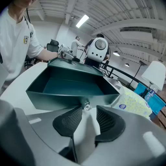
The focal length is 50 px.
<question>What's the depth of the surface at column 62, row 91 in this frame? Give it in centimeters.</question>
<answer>13.9 centimeters.</answer>
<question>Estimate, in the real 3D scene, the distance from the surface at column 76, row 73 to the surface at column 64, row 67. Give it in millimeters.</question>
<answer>56 millimeters.</answer>
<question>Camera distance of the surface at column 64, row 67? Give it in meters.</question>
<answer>0.143 meters.</answer>
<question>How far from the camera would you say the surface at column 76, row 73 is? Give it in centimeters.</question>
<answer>18.8 centimeters.</answer>
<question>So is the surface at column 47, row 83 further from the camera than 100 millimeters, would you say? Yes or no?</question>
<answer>Yes.</answer>
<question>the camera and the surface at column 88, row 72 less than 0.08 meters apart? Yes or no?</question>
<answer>No.</answer>
